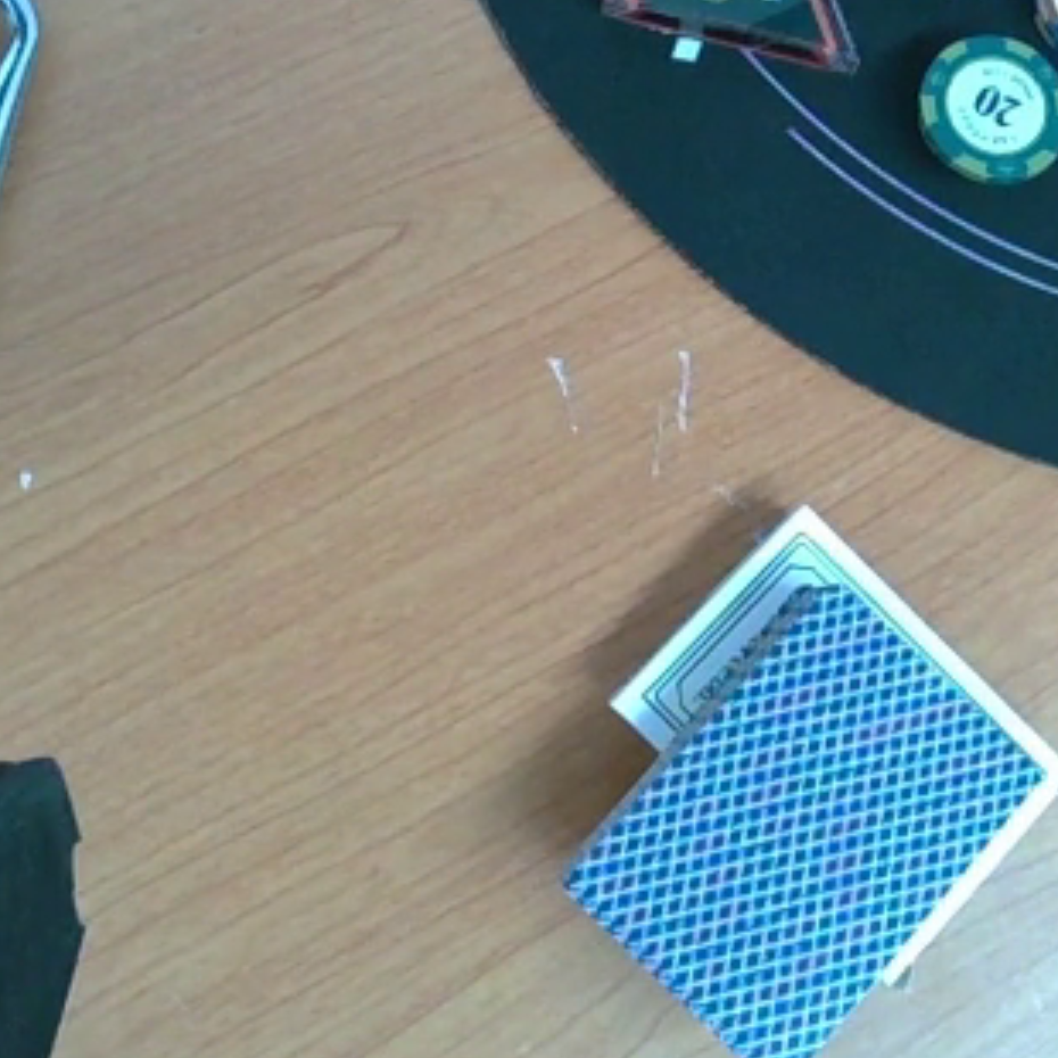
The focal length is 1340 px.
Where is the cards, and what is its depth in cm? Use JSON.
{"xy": [803, 844], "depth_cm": 28.2}
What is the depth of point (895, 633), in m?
0.29
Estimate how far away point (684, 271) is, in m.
0.35
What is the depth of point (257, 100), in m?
0.34
